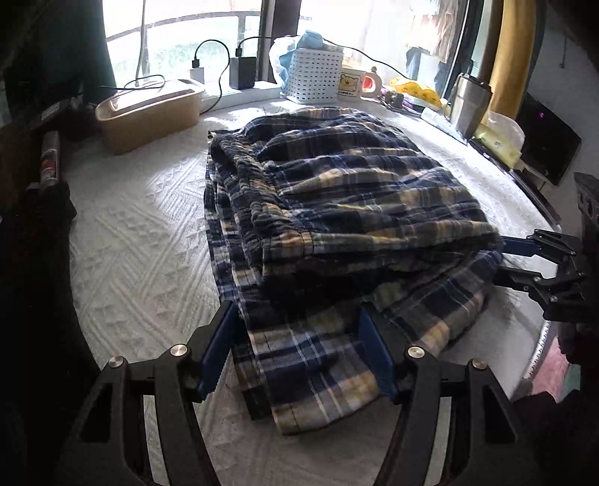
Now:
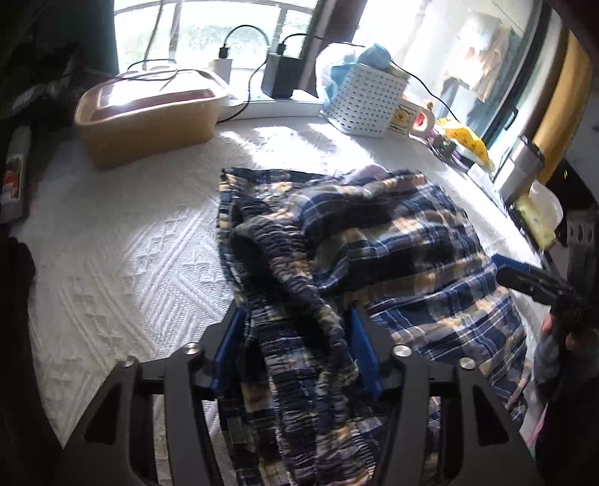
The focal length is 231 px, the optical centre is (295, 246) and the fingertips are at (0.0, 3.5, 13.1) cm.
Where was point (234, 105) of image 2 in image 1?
[211, 98]
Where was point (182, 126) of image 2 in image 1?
[176, 116]
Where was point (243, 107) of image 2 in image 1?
[218, 100]
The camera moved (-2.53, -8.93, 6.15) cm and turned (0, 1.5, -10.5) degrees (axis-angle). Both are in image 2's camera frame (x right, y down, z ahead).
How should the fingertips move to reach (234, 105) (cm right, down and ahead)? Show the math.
Same point in image 1: (211, 98)
Lens distortion: too large to triangulate
Depth by eye: about 24.3 cm
Right of the camera: about -7.7 cm
Down from the camera: about -17.6 cm
Offset = (right, down, depth) - fingertips = (-7.7, -17.6, 24.3) - (0.0, 3.5, 13.1) = (-7.7, -21.1, 11.2) cm
Is that point where the fingertips would close? no
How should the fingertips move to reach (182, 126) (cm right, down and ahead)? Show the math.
Same point in image 1: (176, 116)
Lens distortion: too large to triangulate
Depth by eye: about 17.9 cm
Right of the camera: about -10.8 cm
Down from the camera: about -11.4 cm
Offset = (right, down, depth) - fingertips = (-10.8, -11.4, 17.9) - (0.0, 3.5, 13.1) = (-10.8, -14.9, 4.8) cm
Is that point where the fingertips would close? no
